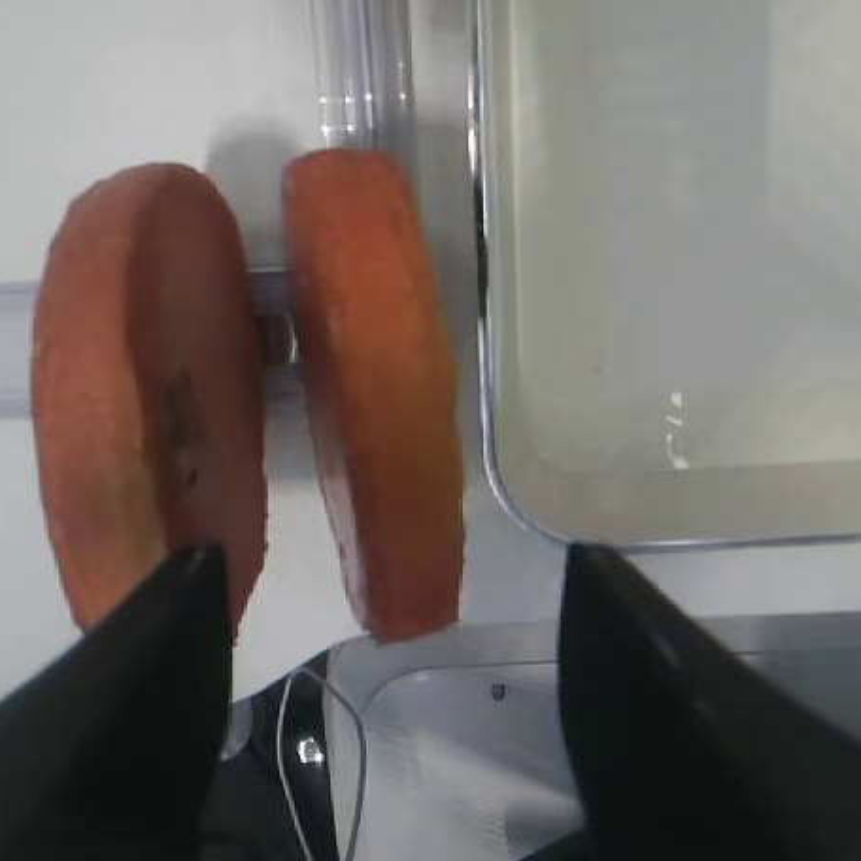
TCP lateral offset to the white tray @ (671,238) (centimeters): right 6.8
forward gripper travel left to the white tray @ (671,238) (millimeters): 117
